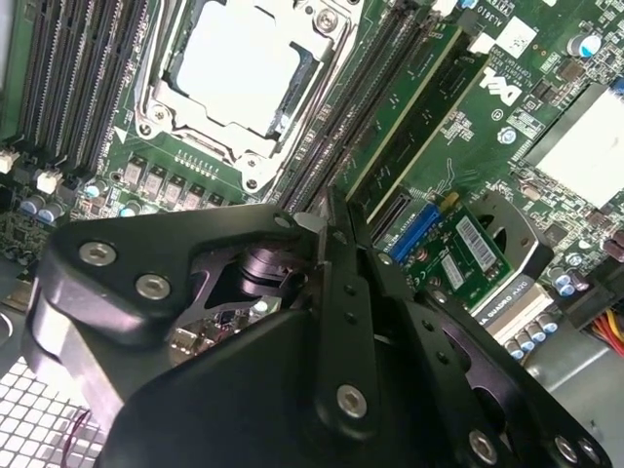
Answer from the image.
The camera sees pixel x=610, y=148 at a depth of 0.171 m.
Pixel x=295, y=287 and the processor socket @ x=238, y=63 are 0.100 m apart.
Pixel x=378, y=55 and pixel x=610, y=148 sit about 0.112 m from each other.
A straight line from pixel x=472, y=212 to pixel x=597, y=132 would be 0.062 m long.
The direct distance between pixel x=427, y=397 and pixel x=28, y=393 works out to 0.369 m.
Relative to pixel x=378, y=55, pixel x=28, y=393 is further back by 0.156 m.
